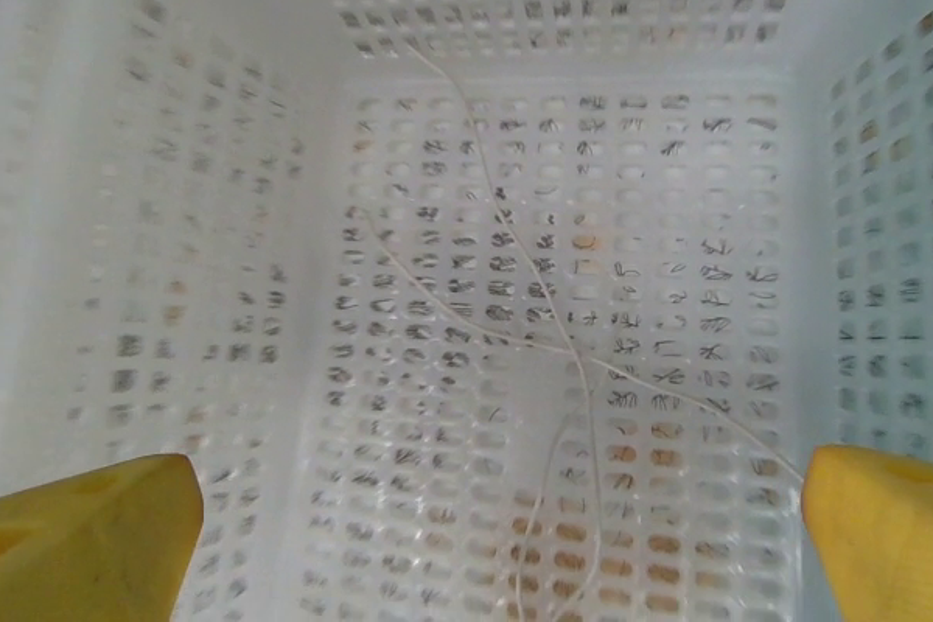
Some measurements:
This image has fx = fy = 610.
Where does the white basket at column 723, row 73 sit relative to the end effector, in its frame, along all three axes, in mm?
88 mm to the right, 34 mm up and 168 mm forward in the gripper frame.
